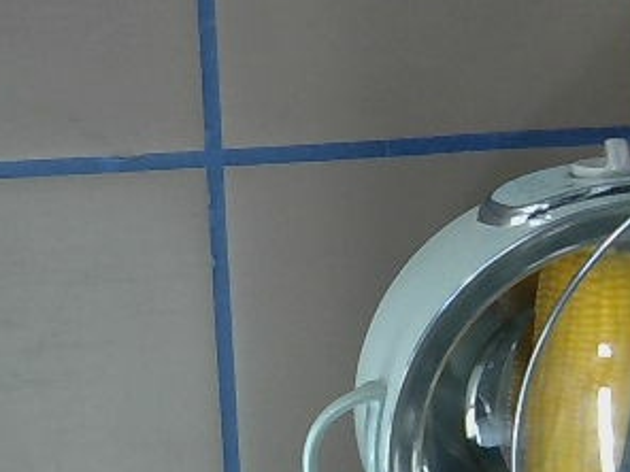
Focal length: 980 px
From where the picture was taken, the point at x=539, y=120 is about 22.4 inches away.
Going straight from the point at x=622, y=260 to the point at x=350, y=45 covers 7.4 inches.
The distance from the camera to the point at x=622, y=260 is 19.1 inches.
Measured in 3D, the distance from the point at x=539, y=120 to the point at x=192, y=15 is 8.0 inches.
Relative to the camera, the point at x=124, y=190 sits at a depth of 22.2 inches.
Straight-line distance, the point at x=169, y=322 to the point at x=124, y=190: 3.2 inches.
